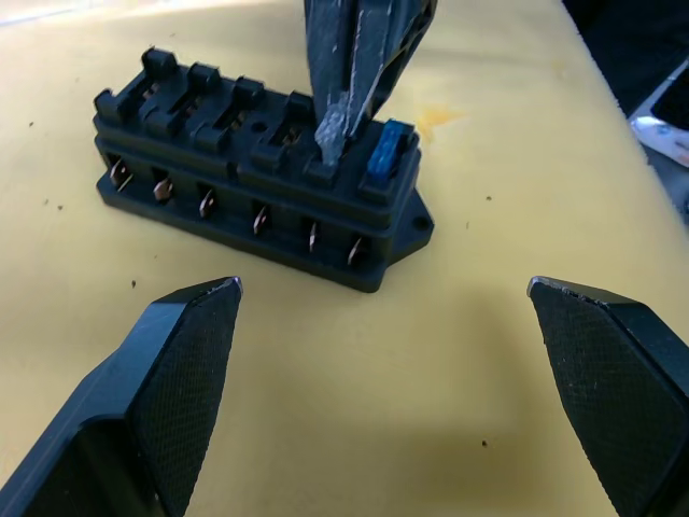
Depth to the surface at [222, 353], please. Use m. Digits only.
0.090

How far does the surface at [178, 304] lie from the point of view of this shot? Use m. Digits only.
0.076

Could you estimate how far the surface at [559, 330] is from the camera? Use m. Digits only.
0.091

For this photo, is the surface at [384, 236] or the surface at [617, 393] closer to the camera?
surface at [617, 393]

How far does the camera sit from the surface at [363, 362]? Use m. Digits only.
0.114

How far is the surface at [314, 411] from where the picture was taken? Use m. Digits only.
0.106

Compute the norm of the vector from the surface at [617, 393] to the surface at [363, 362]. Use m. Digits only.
0.060

